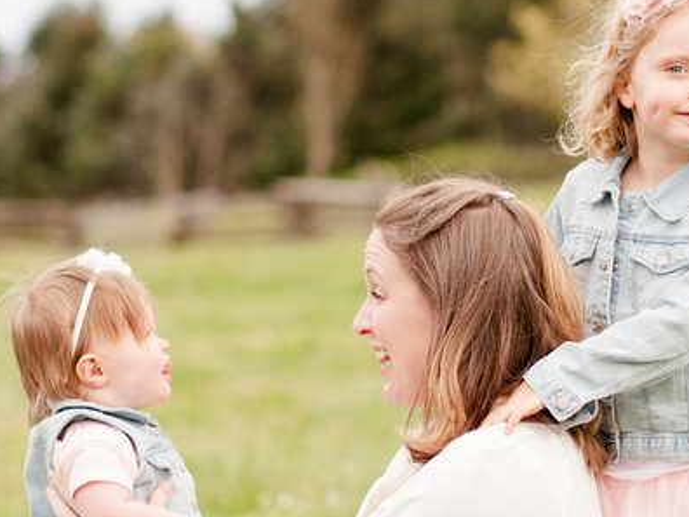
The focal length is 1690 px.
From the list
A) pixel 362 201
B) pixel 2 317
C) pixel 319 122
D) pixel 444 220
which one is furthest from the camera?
pixel 319 122

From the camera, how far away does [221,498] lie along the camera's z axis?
23.9 ft

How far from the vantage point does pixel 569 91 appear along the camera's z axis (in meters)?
3.91

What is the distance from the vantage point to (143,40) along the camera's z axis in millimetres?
53984

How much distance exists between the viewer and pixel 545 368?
3046mm

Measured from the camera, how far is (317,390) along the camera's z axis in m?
10.4

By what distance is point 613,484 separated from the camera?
134 inches

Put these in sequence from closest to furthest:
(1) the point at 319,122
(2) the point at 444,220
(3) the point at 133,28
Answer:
(2) the point at 444,220 < (1) the point at 319,122 < (3) the point at 133,28

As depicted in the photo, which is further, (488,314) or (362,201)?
(362,201)

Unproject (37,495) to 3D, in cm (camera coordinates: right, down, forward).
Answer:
(-61, 47, 330)

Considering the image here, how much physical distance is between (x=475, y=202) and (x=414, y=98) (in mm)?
47259

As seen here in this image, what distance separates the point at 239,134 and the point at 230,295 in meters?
33.6

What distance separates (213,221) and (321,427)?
21649 mm

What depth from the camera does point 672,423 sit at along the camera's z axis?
335 cm

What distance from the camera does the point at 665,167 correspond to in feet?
11.5

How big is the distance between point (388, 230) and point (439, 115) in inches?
1895

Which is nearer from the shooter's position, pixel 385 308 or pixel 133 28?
pixel 385 308

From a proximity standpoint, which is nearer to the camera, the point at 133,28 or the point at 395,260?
the point at 395,260

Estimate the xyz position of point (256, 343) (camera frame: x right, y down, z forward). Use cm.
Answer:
(-67, 65, 1285)

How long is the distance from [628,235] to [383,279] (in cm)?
61

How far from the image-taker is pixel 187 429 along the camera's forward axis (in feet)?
30.1

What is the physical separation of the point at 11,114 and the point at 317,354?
4602 centimetres

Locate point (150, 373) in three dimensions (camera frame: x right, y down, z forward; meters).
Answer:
(-0.38, 0.22, 3.28)
